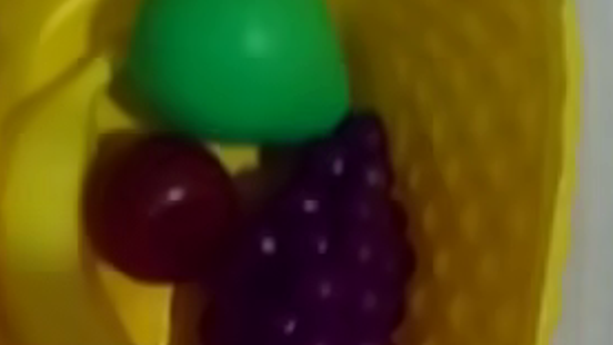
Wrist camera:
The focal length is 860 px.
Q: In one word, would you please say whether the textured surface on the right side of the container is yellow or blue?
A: Yellow
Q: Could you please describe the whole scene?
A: Several shiny, toy-like items sit together in a yellow container with a textured inner surface. They include a rounded green object, a dark red ball-shaped one, a bumpy purple cluster and a curved yellow object on the left. The image is rather blurry, and a plain greyish area shows along the right edge.
Q: camera to the small red fruit at (161, 208) distance pls
Answer in a sentence.
A: That's 28.9 cm.
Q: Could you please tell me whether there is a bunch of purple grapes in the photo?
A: Yes, there is.
Q: Where along the depth axis is the point at (121, 145), counting from the camera? Tell me briefly.
A: Roughly 30.0 cm.
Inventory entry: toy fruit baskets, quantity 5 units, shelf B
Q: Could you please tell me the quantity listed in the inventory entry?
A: 5 units
Q: What is the depth value of the point at (123, 38)? Tell me briefly.
A: 30.3 cm.
Q: From the camera, how far is the point at (36, 272)? Tell me briefly.
A: Depth: 27.6 cm.
